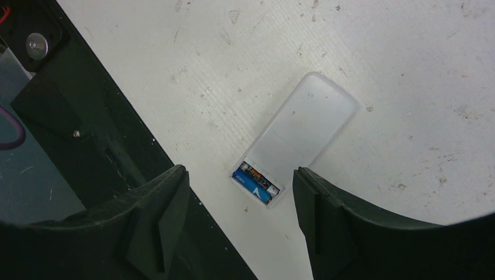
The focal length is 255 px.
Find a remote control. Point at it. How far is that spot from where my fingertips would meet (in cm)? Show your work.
Where the fingertips would meet: at (240, 170), depth ≈ 14.9 cm
Remote control: at (304, 131), depth ≈ 22.6 cm
Forward = object depth - fingertip depth = 22.6 - 14.9 = 7.7 cm
Right of the fingertips ≈ 5.5 cm
Down from the fingertips ≈ -2.5 cm
Straight-line distance = √(forward² + right² + down²) = √(7.7² + 5.5² + (-2.5)²) = 9.8 cm
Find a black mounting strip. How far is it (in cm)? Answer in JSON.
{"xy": [111, 140], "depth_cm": 29.0}
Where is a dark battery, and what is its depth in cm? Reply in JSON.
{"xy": [258, 176], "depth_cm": 24.5}
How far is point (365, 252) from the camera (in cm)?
6.4
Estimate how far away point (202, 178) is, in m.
0.27
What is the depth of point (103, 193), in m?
0.30
